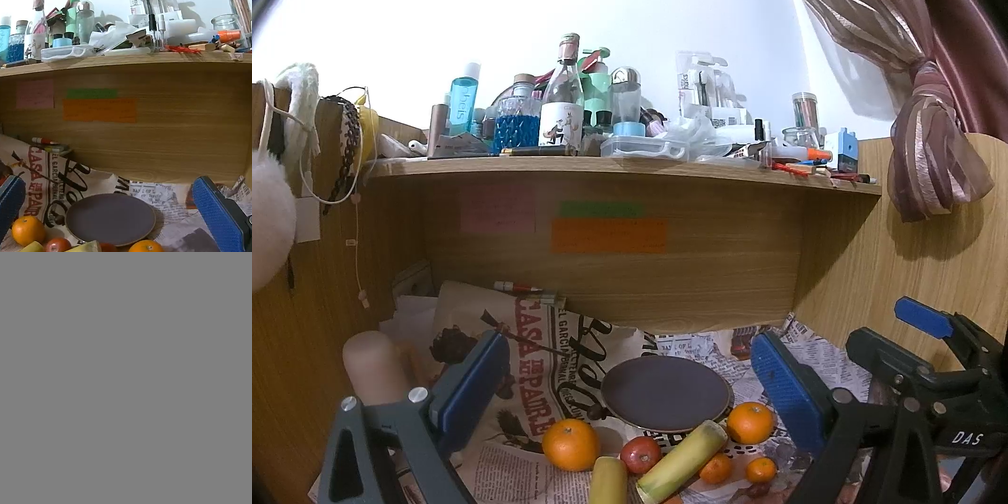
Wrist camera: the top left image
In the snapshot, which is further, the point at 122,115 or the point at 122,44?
the point at 122,115

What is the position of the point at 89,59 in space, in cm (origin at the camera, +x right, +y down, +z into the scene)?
(-5.5, -10.1, 28.6)

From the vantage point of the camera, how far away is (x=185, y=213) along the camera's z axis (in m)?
0.436

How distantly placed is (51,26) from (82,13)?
0.130 meters

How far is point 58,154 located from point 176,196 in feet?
1.112

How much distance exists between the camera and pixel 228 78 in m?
0.445

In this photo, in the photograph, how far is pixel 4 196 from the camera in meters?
0.078

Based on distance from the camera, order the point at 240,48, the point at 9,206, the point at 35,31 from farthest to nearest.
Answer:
the point at 35,31
the point at 240,48
the point at 9,206

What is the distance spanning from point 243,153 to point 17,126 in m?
0.697

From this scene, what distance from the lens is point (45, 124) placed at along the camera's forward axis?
0.567 m

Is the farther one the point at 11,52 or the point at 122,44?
the point at 11,52

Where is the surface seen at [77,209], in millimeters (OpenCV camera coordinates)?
(-110, 196, 428)

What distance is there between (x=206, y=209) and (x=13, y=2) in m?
0.766

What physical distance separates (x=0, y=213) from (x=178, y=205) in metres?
0.476

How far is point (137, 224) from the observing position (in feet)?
1.282

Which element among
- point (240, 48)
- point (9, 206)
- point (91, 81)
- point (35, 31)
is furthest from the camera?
point (91, 81)

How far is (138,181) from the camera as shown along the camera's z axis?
1.792 feet

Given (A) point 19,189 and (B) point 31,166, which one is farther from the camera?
(B) point 31,166

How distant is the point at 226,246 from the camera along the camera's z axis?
6.7cm

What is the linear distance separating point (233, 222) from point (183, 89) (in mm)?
440

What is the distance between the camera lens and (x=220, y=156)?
1.602 feet

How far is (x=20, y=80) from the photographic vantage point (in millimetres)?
554

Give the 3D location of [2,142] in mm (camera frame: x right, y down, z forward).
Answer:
(-332, 47, 461)
